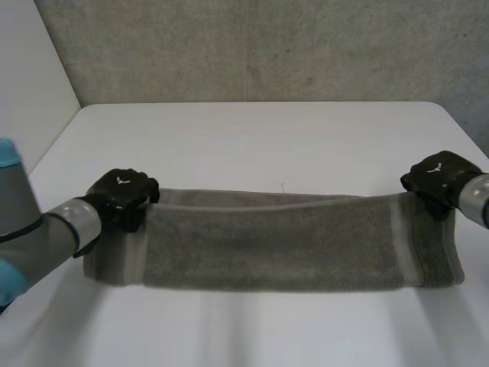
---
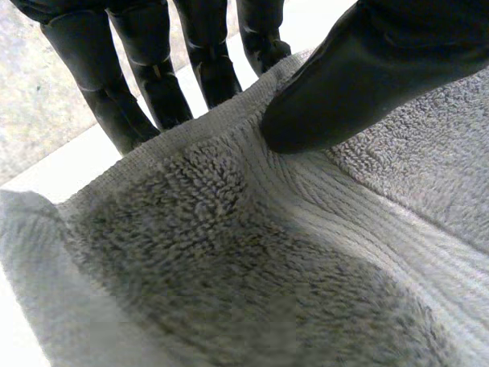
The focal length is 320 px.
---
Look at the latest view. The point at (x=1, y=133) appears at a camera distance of 20.3 in.
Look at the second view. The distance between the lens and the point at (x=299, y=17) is 24.4 in.
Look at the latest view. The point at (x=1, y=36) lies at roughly 19.0 in from the camera.
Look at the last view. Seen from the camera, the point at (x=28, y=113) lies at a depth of 20.8 in.
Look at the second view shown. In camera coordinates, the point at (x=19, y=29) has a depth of 19.4 in.
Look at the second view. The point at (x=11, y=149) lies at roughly 20.8 in from the camera.
